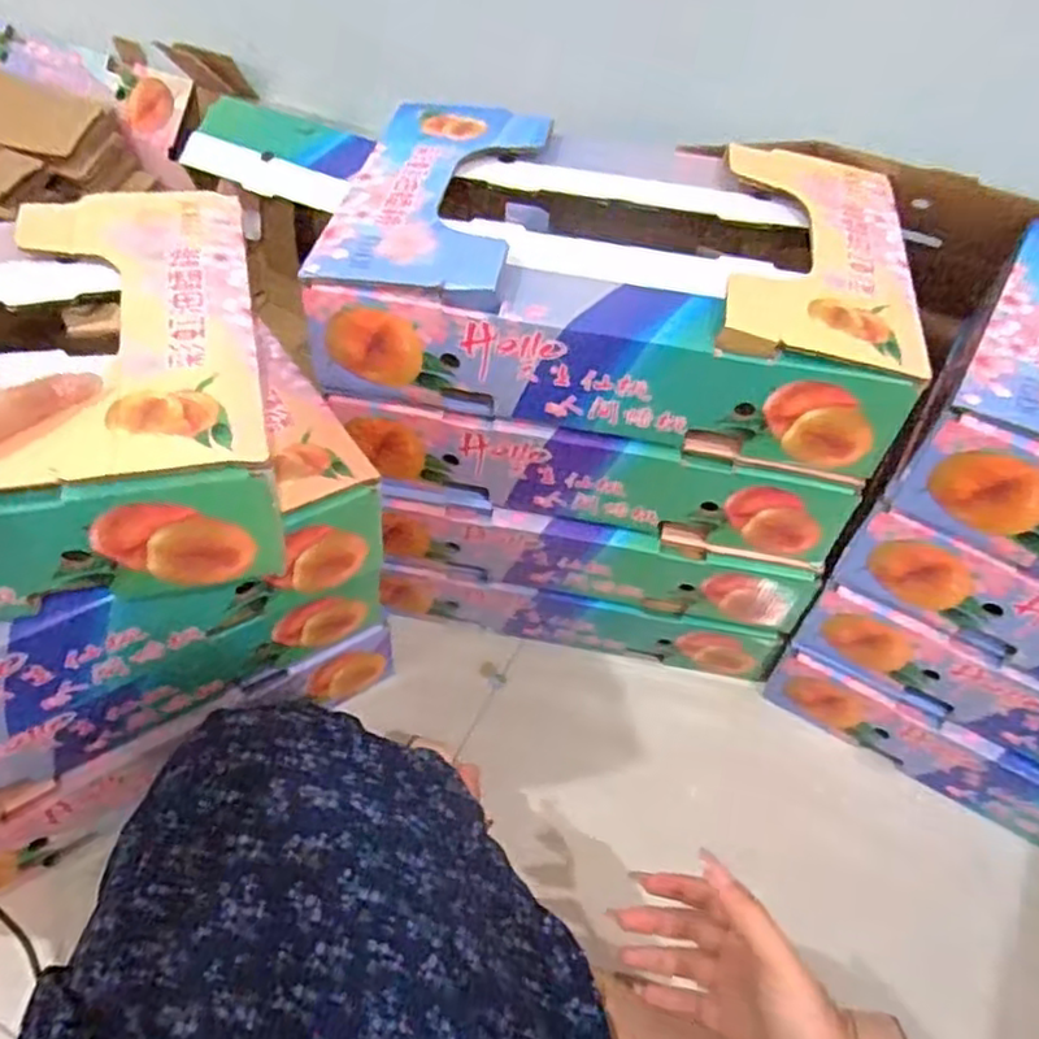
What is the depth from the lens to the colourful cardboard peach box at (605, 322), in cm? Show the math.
Edge pixels: (306, 254), (928, 362)
Physical size parallel to the image plane ≈ 47.2 cm
Size in the image = sqrt((928 - 306)^2 + (362 - 254)^2) = 631 px
Focal length ≈ 810 px
Distance from the camera = focal length * physical size / size in the image = 810 * 47.2 / 631 = 60.6 cm
